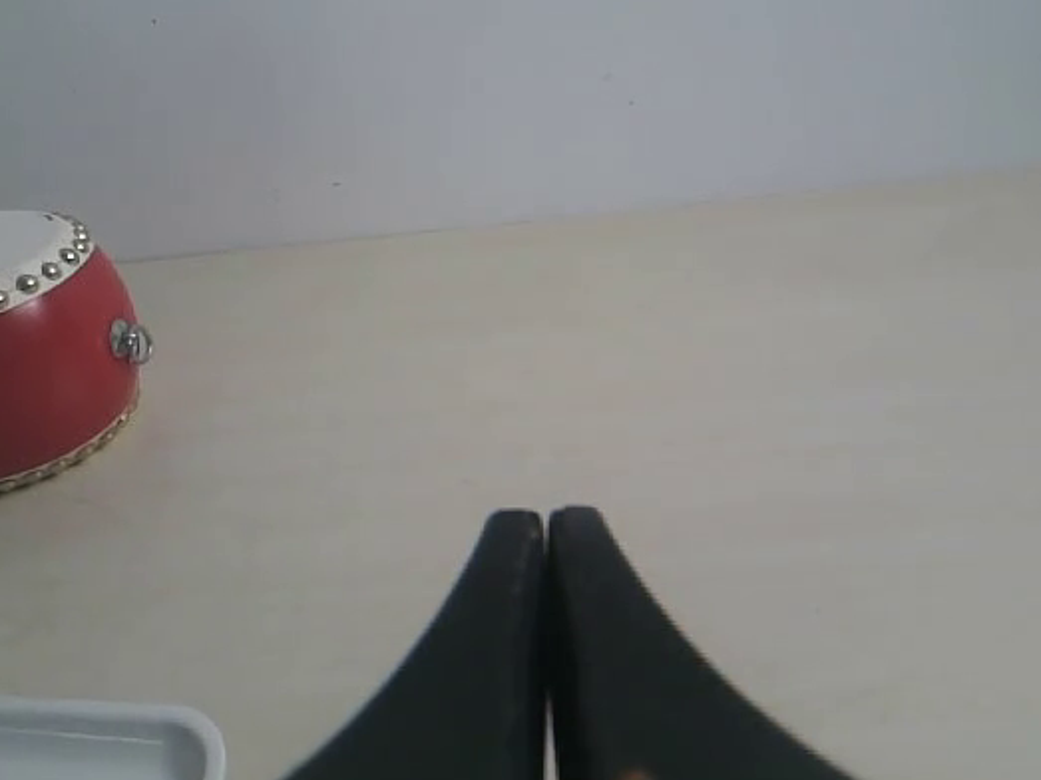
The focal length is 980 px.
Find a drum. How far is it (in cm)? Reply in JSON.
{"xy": [22, 343], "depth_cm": 44.8}
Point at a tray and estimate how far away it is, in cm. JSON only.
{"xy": [0, 761], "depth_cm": 32.6}
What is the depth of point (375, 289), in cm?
60.3
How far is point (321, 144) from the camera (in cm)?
63.1
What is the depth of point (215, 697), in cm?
34.2
